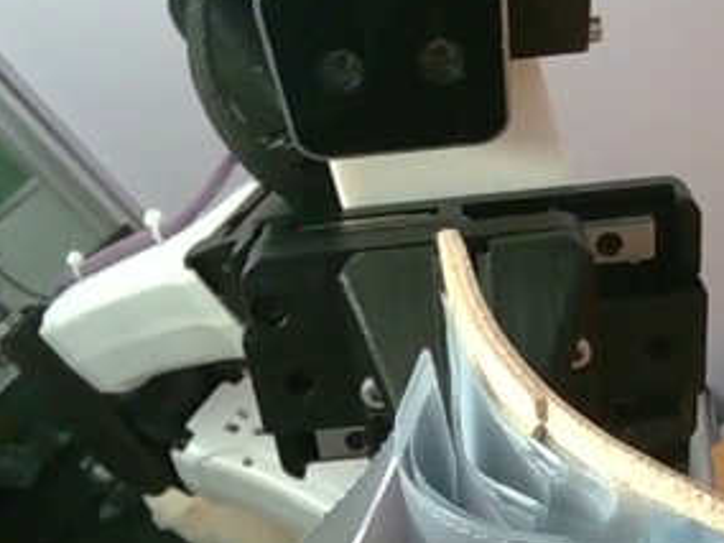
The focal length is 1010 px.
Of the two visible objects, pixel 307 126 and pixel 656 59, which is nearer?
pixel 307 126

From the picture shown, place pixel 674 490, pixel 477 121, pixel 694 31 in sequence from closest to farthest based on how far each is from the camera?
pixel 674 490 < pixel 477 121 < pixel 694 31

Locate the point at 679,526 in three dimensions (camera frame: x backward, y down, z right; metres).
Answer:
(-0.096, 0.025, 0.032)

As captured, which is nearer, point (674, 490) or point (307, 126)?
point (674, 490)

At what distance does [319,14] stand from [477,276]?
5.6cm

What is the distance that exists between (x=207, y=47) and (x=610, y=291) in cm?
13.0

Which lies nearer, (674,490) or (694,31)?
(674,490)

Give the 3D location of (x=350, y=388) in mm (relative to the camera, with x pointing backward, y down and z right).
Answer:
(-221, 26, -2)

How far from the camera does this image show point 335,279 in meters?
0.21

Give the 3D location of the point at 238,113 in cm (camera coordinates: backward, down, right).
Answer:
(-29.5, -4.4, -3.4)

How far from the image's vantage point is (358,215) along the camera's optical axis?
0.23m

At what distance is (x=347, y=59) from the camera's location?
0.18 m

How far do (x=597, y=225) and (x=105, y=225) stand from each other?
620mm

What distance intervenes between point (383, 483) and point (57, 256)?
0.85 m

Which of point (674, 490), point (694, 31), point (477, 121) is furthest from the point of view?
point (694, 31)

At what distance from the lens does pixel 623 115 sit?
0.67 metres

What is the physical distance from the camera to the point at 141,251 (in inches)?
18.00

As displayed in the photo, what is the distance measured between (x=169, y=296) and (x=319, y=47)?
25.3 centimetres

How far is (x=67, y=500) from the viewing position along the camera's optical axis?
4373 millimetres

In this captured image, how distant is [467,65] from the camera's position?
0.18m

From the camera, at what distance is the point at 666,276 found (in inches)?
8.51

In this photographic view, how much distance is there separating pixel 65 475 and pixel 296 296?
469.9cm

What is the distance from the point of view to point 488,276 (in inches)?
7.59
